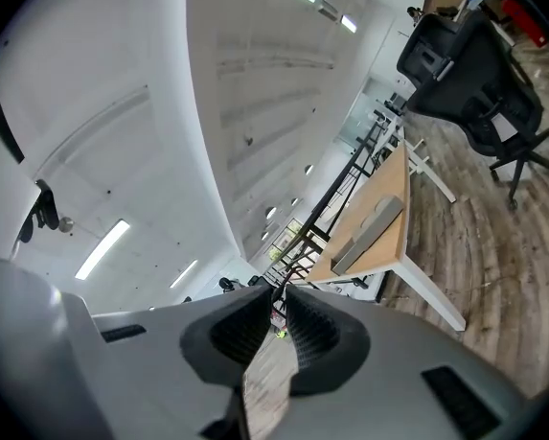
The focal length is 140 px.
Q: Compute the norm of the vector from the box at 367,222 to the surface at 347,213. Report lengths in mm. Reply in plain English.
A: The actual distance between the box at 367,222 and the surface at 347,213 is close to 819 mm.
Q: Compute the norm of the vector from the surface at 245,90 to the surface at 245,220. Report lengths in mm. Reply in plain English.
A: The actual distance between the surface at 245,90 and the surface at 245,220 is close to 5333 mm.
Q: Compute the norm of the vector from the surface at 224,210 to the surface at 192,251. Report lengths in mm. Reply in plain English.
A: The actual distance between the surface at 224,210 and the surface at 192,251 is close to 3916 mm.
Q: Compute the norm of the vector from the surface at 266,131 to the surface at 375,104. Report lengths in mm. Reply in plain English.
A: The actual distance between the surface at 266,131 and the surface at 375,104 is close to 4721 mm.
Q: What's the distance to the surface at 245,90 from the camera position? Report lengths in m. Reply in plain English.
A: In camera coordinates, the surface at 245,90 has a depth of 2.416 m.
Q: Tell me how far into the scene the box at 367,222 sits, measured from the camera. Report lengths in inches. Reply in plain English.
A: Seen from the camera, the box at 367,222 lies at a depth of 21.1 in.
